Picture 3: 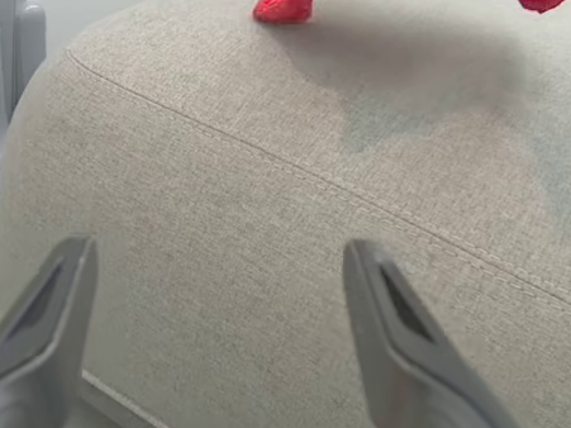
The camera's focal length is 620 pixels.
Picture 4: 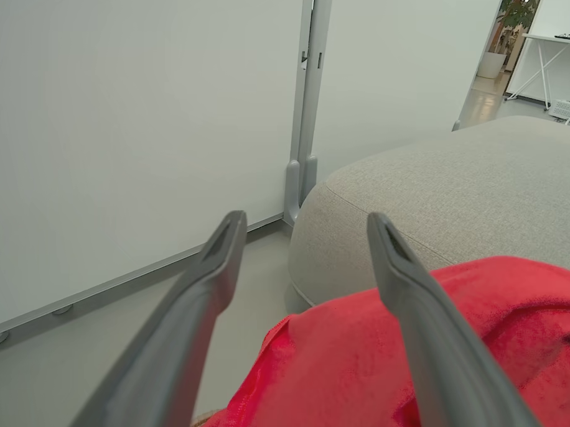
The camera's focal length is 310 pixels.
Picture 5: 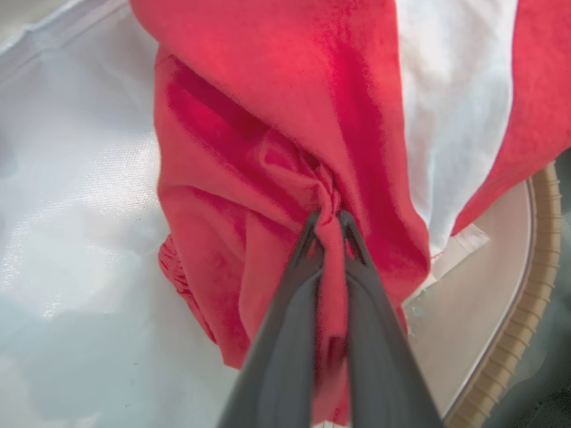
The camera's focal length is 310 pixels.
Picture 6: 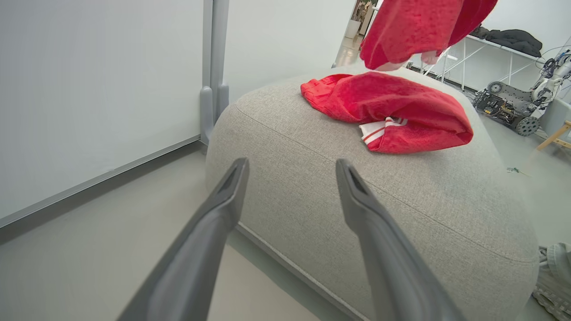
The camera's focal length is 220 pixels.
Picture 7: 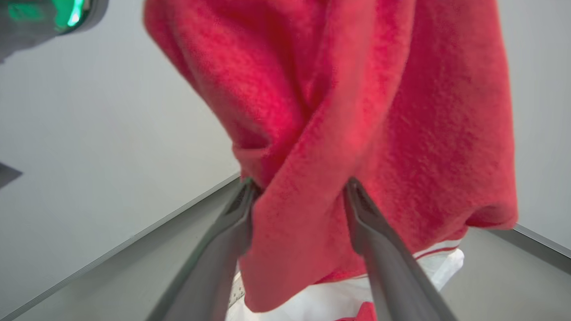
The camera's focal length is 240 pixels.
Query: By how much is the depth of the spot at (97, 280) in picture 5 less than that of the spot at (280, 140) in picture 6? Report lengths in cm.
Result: 16.2
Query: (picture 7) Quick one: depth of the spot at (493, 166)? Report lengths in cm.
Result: 10.4
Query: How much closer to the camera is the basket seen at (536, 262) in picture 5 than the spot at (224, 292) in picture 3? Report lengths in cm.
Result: 21.8
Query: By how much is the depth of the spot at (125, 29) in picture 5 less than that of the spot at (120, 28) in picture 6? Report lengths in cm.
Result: 24.8
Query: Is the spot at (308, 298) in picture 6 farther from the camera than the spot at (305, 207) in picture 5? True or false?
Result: True.
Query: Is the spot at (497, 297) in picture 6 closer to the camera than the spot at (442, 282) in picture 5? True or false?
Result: False.
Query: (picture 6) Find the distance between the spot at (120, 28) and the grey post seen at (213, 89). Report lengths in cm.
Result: 28.4
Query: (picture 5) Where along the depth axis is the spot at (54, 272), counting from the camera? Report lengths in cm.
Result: 16.7
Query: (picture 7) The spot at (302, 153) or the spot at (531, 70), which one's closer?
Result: spot at (302, 153)
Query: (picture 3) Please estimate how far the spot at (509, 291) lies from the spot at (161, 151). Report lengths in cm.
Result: 19.5
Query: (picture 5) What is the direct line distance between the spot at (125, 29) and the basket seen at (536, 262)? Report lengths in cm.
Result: 21.2
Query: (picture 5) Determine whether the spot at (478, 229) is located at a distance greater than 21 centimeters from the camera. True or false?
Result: False.
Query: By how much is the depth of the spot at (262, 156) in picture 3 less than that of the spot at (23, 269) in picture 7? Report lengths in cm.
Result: 6.3
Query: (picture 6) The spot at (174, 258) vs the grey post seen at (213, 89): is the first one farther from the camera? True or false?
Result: False.
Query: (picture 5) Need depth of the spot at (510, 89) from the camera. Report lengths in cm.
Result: 9.0
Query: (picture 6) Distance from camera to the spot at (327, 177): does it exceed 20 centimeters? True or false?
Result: True.
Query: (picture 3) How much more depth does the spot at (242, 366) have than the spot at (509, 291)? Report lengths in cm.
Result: 4.7
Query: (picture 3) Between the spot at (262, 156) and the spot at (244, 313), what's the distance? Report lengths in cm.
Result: 8.7
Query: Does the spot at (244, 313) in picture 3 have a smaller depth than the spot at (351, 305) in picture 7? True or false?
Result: True.
